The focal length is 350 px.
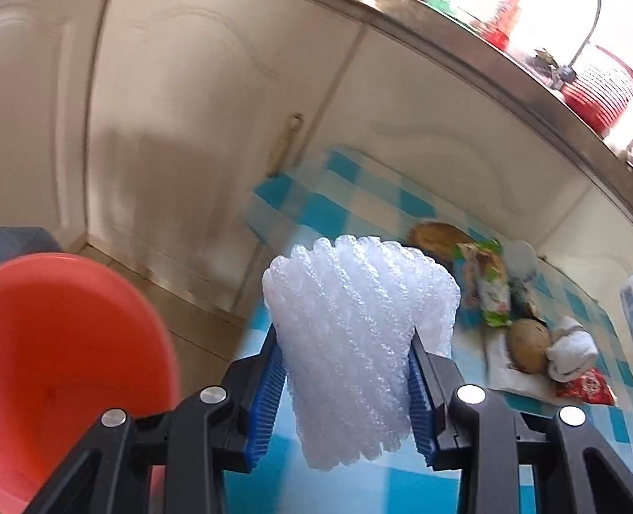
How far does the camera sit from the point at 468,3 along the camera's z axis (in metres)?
0.700

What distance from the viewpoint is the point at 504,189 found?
0.439 m

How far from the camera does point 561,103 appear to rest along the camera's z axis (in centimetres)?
32.2

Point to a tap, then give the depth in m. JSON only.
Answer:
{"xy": [566, 75], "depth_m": 0.578}

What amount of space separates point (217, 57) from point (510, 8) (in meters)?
0.830

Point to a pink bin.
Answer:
(49, 381)

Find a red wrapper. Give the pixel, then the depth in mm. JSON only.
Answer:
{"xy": [587, 387], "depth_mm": 226}

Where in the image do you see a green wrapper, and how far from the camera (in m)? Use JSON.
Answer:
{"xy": [489, 285], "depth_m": 0.273}

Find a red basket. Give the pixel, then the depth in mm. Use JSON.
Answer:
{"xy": [600, 89], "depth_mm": 621}

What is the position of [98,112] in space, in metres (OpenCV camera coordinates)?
(-0.405, -0.257, 0.499)

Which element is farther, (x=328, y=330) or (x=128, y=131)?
(x=128, y=131)

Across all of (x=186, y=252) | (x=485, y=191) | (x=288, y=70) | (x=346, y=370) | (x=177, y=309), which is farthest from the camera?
(x=177, y=309)

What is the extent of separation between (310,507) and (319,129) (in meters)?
0.431

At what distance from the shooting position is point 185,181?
553 millimetres

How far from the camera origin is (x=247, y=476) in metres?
0.135

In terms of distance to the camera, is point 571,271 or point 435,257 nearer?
point 435,257

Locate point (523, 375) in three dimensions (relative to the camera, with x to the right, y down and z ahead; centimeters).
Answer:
(17.5, 10.4, 24.5)

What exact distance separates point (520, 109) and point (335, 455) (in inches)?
17.55

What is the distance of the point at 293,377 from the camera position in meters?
0.099

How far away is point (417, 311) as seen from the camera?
3.64 inches

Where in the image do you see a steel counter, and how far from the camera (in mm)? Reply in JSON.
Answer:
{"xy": [404, 5], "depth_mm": 306}

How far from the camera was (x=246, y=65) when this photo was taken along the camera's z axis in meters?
0.410

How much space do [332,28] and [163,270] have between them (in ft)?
1.966
